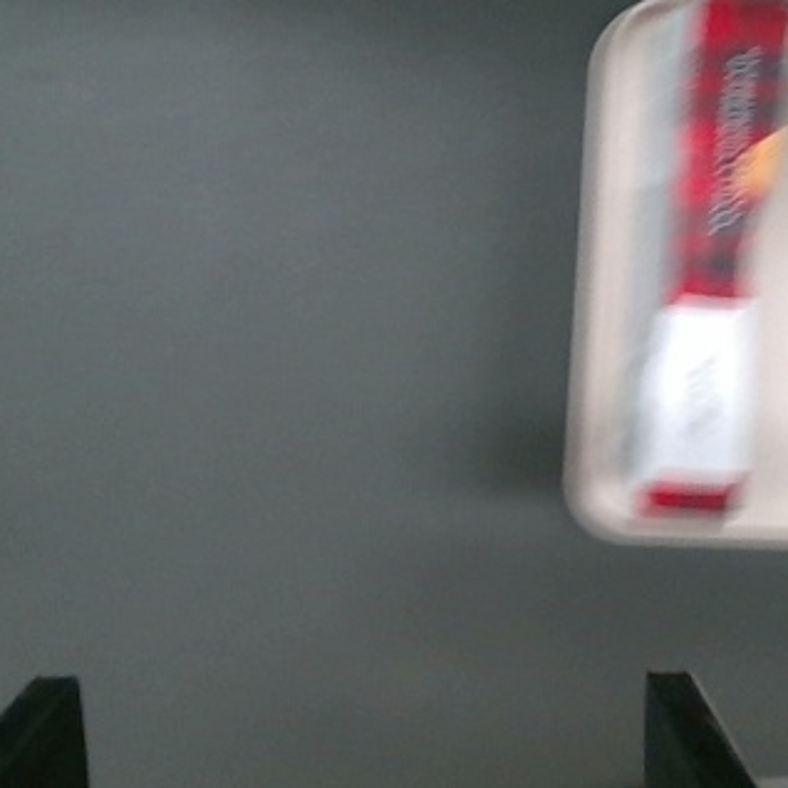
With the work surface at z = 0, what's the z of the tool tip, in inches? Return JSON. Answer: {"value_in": 13.1}
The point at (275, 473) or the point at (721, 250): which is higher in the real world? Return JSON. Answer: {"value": "point at (721, 250)"}
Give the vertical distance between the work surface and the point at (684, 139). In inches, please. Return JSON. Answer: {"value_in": 3.7}
